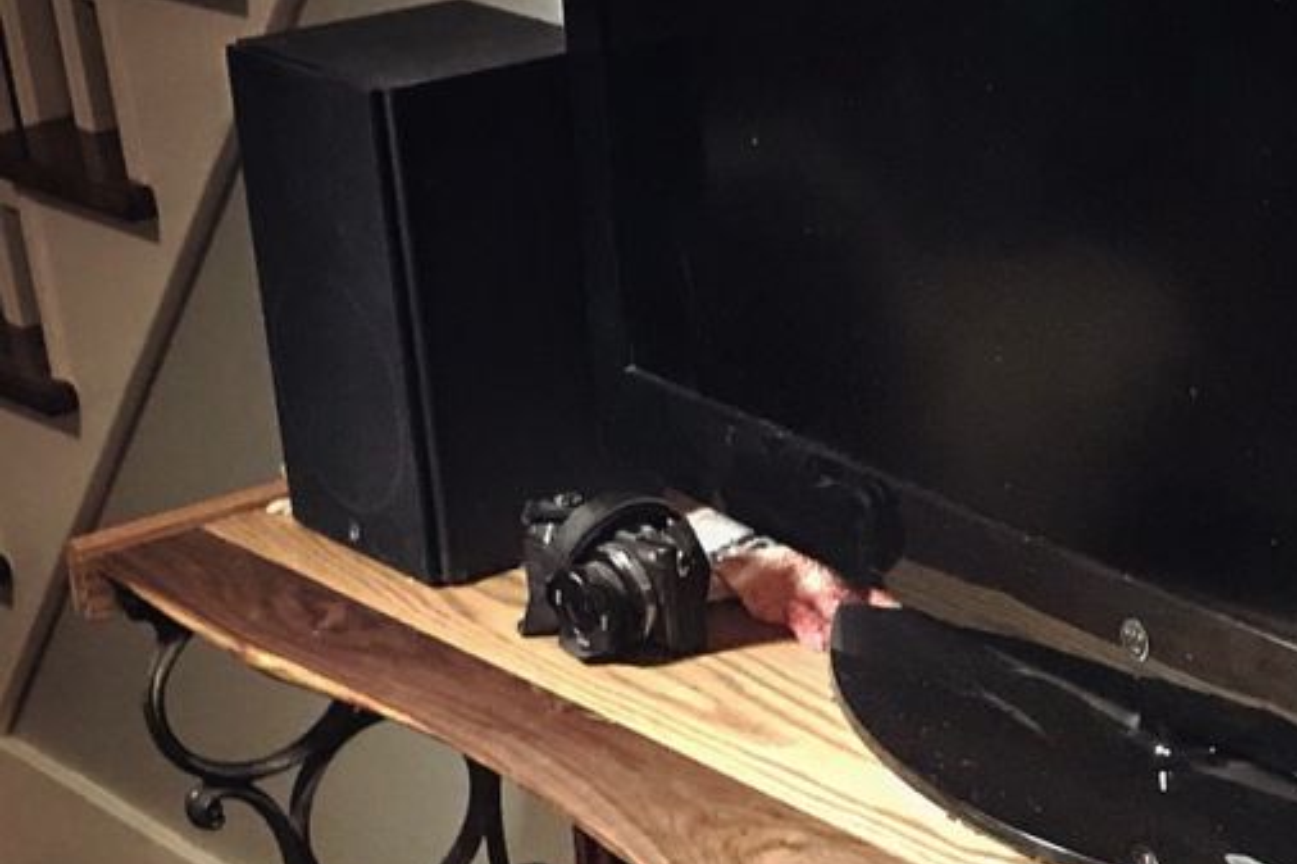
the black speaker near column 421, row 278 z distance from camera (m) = 3.00
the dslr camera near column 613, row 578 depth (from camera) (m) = 2.95
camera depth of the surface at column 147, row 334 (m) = 3.77
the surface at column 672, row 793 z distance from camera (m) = 2.83
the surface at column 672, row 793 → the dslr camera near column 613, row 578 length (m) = 0.19
